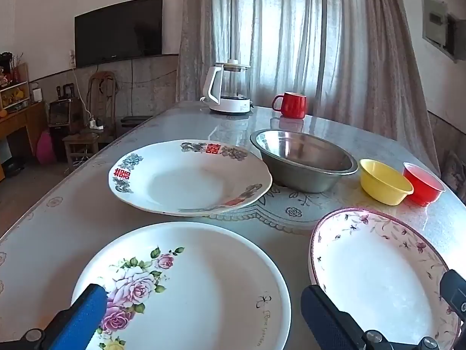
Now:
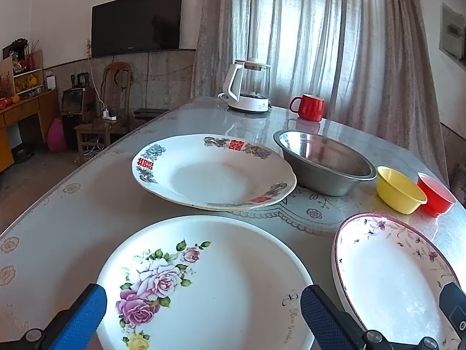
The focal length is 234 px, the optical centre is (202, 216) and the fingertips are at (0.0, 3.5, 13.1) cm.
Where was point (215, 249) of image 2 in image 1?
[189, 254]
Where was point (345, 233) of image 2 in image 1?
[324, 230]
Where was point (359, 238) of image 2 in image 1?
[340, 234]
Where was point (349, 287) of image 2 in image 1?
[328, 286]
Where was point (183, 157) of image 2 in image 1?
[160, 164]
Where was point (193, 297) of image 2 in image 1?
[167, 303]
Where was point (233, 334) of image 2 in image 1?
[205, 337]
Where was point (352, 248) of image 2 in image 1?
[332, 245]
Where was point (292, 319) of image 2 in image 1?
[266, 321]
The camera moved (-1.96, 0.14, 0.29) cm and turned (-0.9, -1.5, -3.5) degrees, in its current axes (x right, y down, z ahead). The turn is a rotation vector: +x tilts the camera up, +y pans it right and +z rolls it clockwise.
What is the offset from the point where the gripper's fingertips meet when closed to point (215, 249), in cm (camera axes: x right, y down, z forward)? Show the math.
Match in image 1: (189, 254)
Lens distortion: small
With the camera's turn undone = (189, 254) rotated by (0.9, 1.5, 3.5) degrees = (193, 250)
Disparity in x = 193 - 215 = -22 px
Pixels from centre = 193 - 202 = -9 px
Depth = (focal length * move right - pixels from centre * move ahead) / disparity = (234 * (-1.96) - (-9) * 0.29) / (-22) = (-458.64 - (-2.61)) / (-22) = -456.03 / (-22) = 20.7 cm
Right of the camera = (x - centre x) * depth / focal length = (215 - 202) * 20.7 / 234 = 1.1 cm
Down from the camera = (y - centre y) * depth / focal length = (249 - 216) * 20.7 / 234 = 2.9 cm
Offset = (right, down, depth) - fingertips = (1.1, 2.9, 20.7) - (0.0, 3.5, 13.1) = (1.1, -0.6, 7.6) cm
Between the fingers? no
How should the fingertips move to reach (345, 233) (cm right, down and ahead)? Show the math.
Match in image 1: (324, 230)
Lens distortion: too large to triangulate
Depth by eye ≈ 21.0 cm
Right of the camera ≈ 14.9 cm
Down from the camera ≈ 1.8 cm
Offset = (right, down, depth) - fingertips = (14.9, 1.8, 21.0) - (0.0, 3.5, 13.1) = (14.9, -1.7, 7.9) cm
Between the fingers? no
